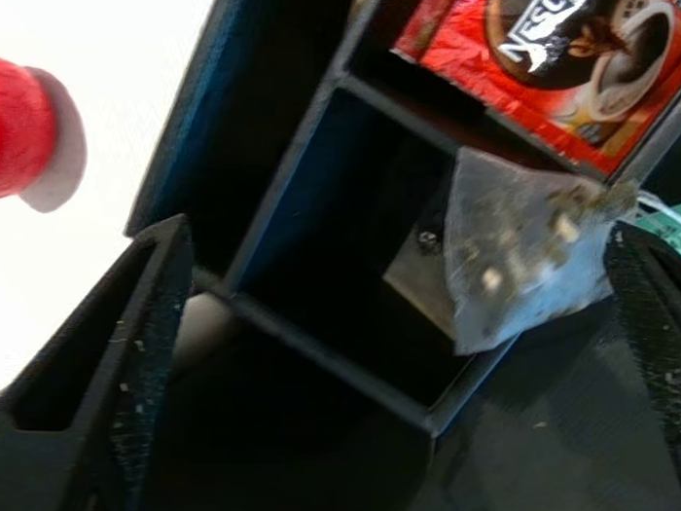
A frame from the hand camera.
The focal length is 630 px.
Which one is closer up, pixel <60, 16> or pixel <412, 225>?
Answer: pixel <412, 225>
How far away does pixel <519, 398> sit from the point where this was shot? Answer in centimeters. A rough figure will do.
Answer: 25
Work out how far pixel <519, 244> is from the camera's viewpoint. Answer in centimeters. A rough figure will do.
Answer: 15
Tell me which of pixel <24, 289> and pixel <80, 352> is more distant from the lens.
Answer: pixel <24, 289>
